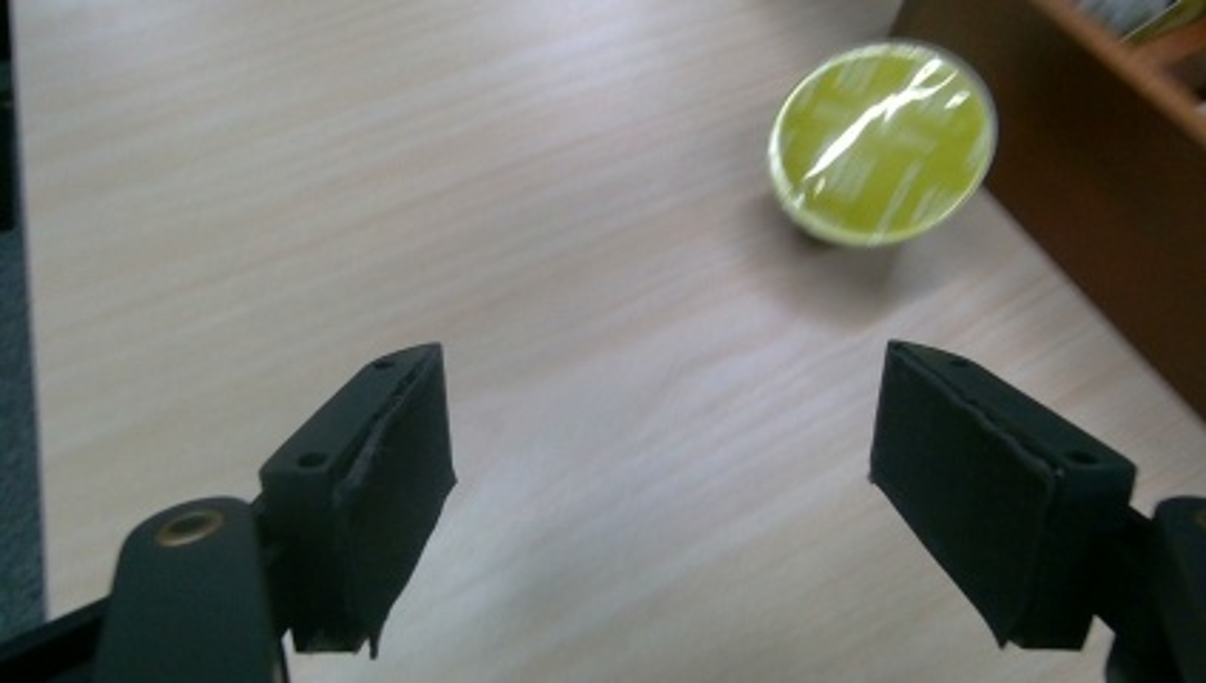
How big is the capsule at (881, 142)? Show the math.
True size ≈ 5.2 cm
Edge pixels: (847, 51), (916, 235)
Size in pixels = sqrt((916 - 847)^2 + (235 - 51)^2) = 197 px
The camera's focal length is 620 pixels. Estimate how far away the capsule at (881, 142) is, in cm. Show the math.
Distance from the camera = focal length * true size / size in pixels = 620 * 5.2 / 197 = 16.4 cm
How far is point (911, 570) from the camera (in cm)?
14.4
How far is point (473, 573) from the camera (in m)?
0.146
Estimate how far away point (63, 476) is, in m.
0.158
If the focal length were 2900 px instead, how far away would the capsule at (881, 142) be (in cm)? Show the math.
Distance from the camera = focal length * true size / size in pixels = 2900 * 5.2 / 197 = 76.5 cm
